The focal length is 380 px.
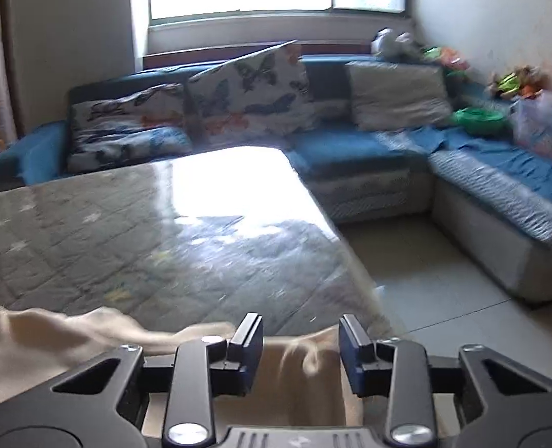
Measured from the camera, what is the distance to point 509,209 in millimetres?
1126

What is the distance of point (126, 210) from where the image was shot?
16.79 inches

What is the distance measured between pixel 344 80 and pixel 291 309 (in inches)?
77.37

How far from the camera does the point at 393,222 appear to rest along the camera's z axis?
1.737 metres

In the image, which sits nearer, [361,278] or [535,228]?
[361,278]

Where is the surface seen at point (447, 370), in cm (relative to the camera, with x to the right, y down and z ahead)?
(4.1, 3.6, 8.0)

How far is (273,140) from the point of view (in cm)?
178.4

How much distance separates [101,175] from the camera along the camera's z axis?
54.9cm

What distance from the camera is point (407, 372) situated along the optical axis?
0.074 metres

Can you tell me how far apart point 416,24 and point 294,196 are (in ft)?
9.368

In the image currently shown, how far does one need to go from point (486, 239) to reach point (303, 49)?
1725 mm

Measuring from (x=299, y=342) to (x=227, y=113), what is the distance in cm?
176.8

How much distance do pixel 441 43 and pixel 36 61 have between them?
2.660 meters

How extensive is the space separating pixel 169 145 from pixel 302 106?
2.319 ft

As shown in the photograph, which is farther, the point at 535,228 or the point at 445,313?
the point at 445,313

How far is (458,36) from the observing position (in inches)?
84.12

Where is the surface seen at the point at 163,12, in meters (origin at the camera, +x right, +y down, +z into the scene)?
(-0.836, -1.533, 2.367)

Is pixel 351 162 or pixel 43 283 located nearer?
pixel 43 283

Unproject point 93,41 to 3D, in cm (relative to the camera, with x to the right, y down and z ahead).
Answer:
(-102.8, -100.8, 175.5)

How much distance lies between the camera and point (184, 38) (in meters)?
2.370

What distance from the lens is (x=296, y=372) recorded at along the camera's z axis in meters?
0.184

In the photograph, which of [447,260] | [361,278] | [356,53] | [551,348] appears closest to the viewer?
[361,278]

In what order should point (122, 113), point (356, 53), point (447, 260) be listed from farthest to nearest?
1. point (356, 53)
2. point (122, 113)
3. point (447, 260)
